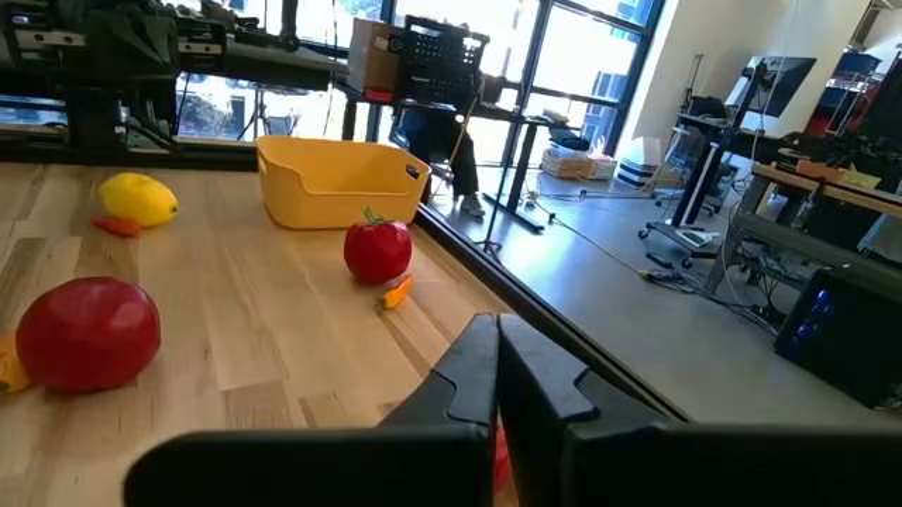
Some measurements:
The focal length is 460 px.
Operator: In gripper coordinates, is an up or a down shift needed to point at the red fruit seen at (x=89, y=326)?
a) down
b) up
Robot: a
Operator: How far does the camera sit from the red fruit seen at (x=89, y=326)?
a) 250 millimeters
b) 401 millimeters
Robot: a
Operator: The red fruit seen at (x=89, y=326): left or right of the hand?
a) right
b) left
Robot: b
